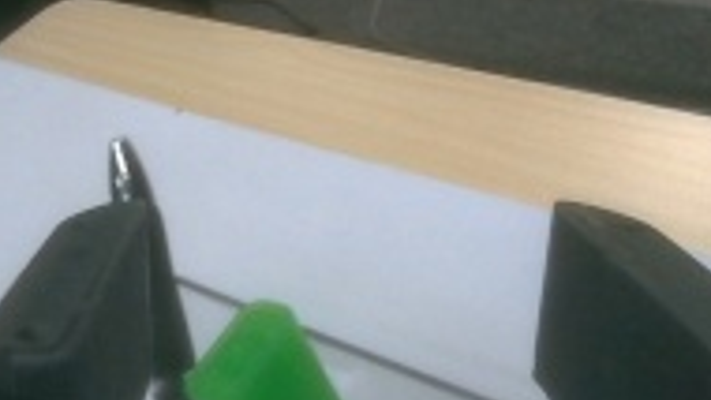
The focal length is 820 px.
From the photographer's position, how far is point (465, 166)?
38.0cm

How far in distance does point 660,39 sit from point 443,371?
54.33 inches

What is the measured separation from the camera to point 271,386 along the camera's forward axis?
14.4 centimetres

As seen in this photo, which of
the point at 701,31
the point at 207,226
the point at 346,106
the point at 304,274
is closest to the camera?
the point at 304,274

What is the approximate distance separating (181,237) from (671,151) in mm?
217

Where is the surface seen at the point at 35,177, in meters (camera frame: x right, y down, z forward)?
(-0.157, -0.011, 0.385)

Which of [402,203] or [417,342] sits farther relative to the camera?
[402,203]

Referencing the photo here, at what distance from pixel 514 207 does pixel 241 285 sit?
0.112 metres

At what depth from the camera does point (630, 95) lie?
4.679ft

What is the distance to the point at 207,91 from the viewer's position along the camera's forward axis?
44.9cm

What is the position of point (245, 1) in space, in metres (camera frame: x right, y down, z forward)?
(-0.252, -0.447, 1.821)

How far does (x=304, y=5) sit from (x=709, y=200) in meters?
1.509

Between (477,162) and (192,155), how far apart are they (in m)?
0.132

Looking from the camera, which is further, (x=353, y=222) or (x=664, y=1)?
(x=664, y=1)

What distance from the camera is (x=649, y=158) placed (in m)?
0.369

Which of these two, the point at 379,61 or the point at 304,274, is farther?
the point at 379,61

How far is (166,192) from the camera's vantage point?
1.197 ft

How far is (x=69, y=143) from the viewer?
0.401 m

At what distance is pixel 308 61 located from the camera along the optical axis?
1.503ft

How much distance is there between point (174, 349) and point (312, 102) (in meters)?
0.266

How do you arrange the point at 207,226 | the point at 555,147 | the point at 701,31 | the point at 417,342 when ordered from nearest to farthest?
the point at 417,342
the point at 207,226
the point at 555,147
the point at 701,31

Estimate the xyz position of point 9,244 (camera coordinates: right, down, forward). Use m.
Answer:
(-0.157, 0.020, 0.354)

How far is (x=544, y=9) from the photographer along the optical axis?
5.355 ft
